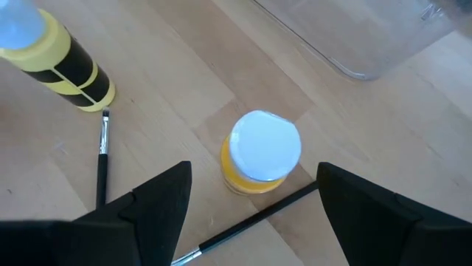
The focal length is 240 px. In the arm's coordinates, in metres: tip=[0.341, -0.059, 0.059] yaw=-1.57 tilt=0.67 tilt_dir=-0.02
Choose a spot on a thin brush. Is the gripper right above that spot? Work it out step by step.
Thin brush: pixel (243, 226)
Where the gripper would land: (258, 171)
Error right in the image ≈ -0.004 m
Error up in the image ≈ -0.028 m
Image right, in the arm's axes = (cos(yaw), sin(yaw)) = (cos(-1.57), sin(-1.57)) = (0.001, -1.000)
Image up, in the arm's axes = (-sin(yaw), cos(yaw)) = (1.000, 0.001)
Move = error right × image right + error up × image up = -0.004 × (0.001, -1.000) + (-0.028) × (1.000, 0.001) = (-0.028, 0.004) m
Target = tip + move = (0.341, -0.059) + (-0.028, 0.004) = (0.313, -0.055) m
Distance to move = √((-0.028)² + 0.004²) = 0.028 m
Lined up (within 0.02 m)? 0.028 ≥ 0.02, so no
